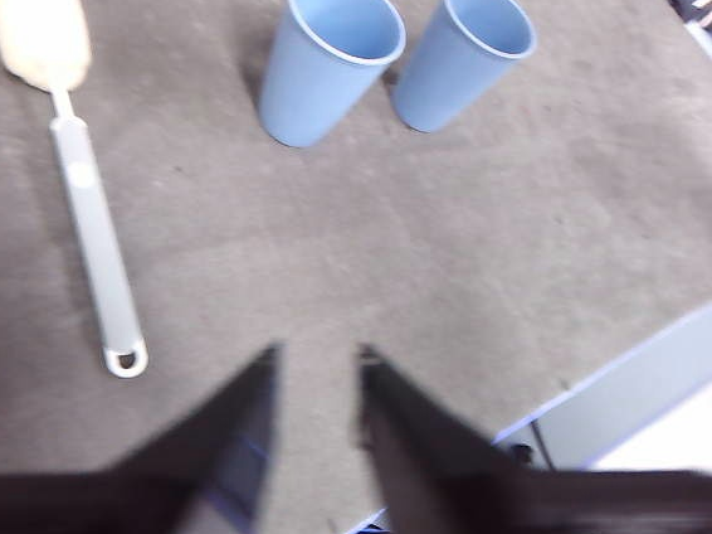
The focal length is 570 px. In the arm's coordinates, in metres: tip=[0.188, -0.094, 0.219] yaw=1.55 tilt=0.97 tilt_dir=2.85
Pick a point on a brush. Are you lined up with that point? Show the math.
Brush: at (72, 153)
Going straight down, the gripper lands at: (170, 516)
Error right in the image ≈ -0.088 m
Error up in the image ≈ 0.197 m
Image right, in the arm's axes = (cos(yaw), sin(yaw)) = (cos(1.55), sin(1.55)) = (0.021, 1.000)
Image up, in the arm's axes = (-sin(yaw), cos(yaw)) = (-1.000, 0.021)
Move = error right * image right + error up * image up = -0.088 * (0.021, 1.000) + 0.197 * (-1.000, 0.021) = (-0.199, -0.084) m
Goal = tip + move = (0.188, -0.094) + (-0.199, -0.084) = (-0.011, -0.178) m
Distance to move = sqrt((-0.199)^2 + (-0.084)^2) = 0.216 m
Lined up (within 0.02 m)? 0.216 >= 0.02, so no
